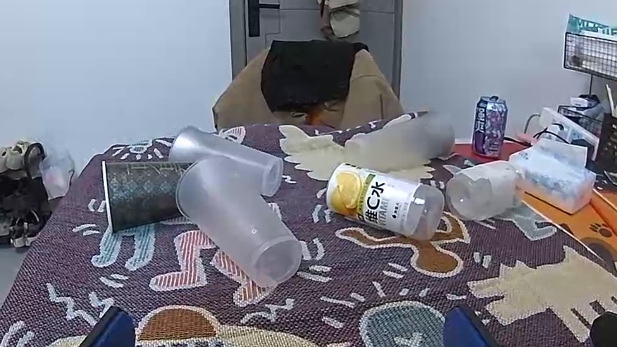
With a single light equally far from each, which of the jacket at (310, 86) or the lemon-label bottle at (383, 200) would shade a bigger patch of the surface behind it?
A. the lemon-label bottle B. the jacket
B
If the robot turned its wrist camera as little as possible so that the tall frosted cup at (405, 143) just slipped out of view, would it turn right or left?
A. left B. right
A
If the dark patterned cup at (139, 194) were pushed sideways until it fit snugly against the tall frosted cup at (405, 143), which way would it travel in the photo, left or right?
A. right B. left
A
Suppose the wrist-camera picture is spun 180 degrees. Of the jacket at (310, 86) or the dark patterned cup at (139, 194), which ends up closer to the image's bottom?
A. the jacket B. the dark patterned cup
A
After turning the image a quarter turn clockwise, would the dark patterned cup at (139, 194) sit above or below the lemon-label bottle at (383, 200)?
A. above B. below
A
